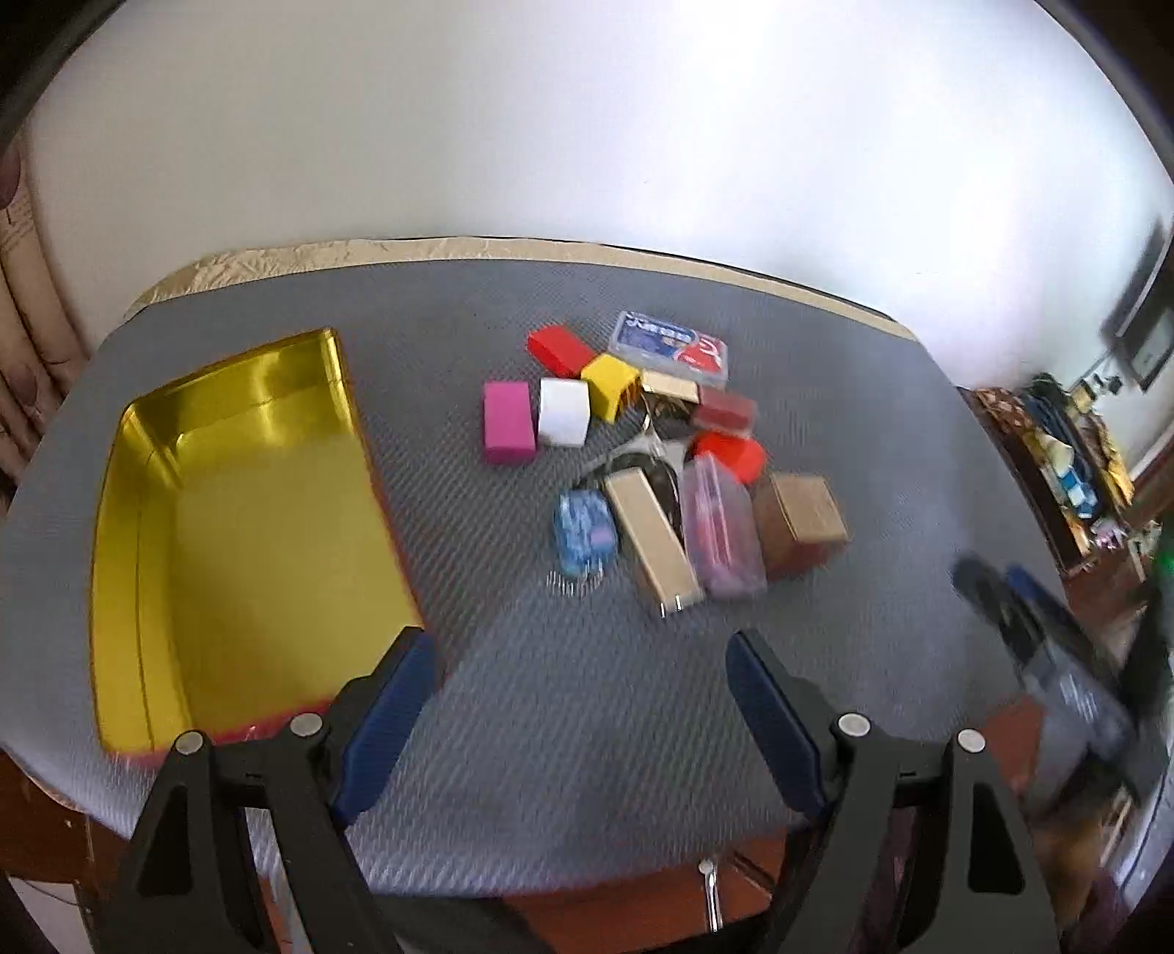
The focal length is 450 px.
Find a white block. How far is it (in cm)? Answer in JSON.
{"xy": [563, 412], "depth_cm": 27.3}
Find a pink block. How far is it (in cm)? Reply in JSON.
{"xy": [508, 421], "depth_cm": 27.6}
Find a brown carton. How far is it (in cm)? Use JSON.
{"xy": [800, 522], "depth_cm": 22.4}
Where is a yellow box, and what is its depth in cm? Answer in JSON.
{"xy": [611, 382], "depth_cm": 29.0}
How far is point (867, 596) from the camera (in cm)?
27.0
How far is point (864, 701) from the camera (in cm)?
22.6
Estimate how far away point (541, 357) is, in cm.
33.0
